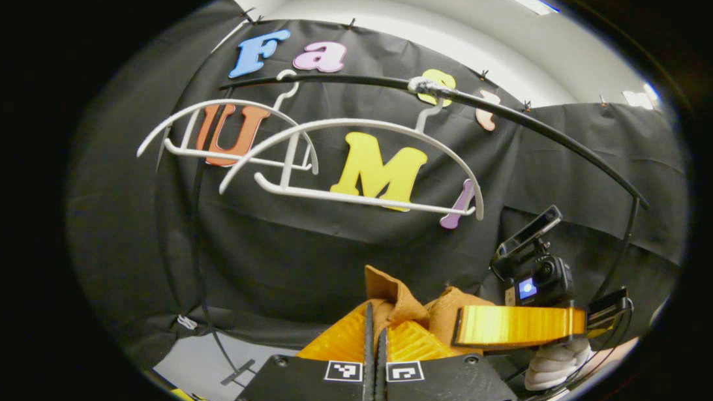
Question: Would you say pixel (355,284) sits under 34 cm away from the camera?
(A) Yes (B) No
Answer: B

Question: How far would I have to move to get from pixel (239,154) to pixel (326,162) in a straight line?
(A) 47.5 cm (B) 68.8 cm (C) 32.9 cm (D) 22.7 cm
Answer: C

Question: depth of pixel (326,162)
(A) 71.8 cm (B) 33.0 cm
Answer: A

